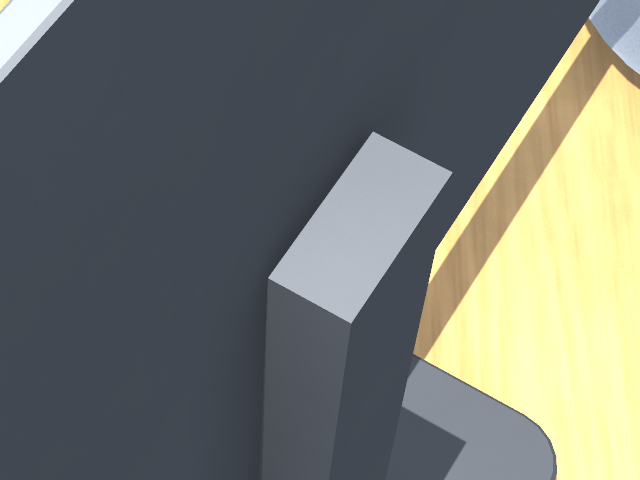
Prompt: Given the surface at 332,393 and the surface at 592,18, return the one closer to the camera.
Response: The surface at 332,393

Prompt: How far away does the surface at 454,380 sit from the point where this was shot?
Response: 707 mm

Prompt: Estimate how far from the lens the surface at 151,421 is.
Response: 391 mm

Prompt: I'd like the distance from the camera to the surface at 494,473.
Response: 685 mm

